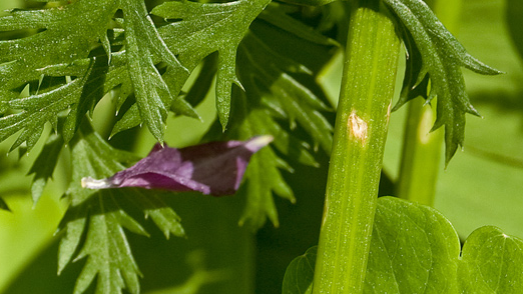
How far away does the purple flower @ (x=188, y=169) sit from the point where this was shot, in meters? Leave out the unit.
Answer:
0.190
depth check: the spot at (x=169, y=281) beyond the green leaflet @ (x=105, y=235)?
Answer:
Yep.
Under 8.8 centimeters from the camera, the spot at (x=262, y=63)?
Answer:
Nope.
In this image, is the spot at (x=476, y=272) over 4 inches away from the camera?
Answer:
Yep.
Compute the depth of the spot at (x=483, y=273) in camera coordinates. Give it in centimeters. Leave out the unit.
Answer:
17.5
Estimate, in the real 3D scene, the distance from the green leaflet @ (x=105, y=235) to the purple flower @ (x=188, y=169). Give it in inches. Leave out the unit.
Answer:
0.6
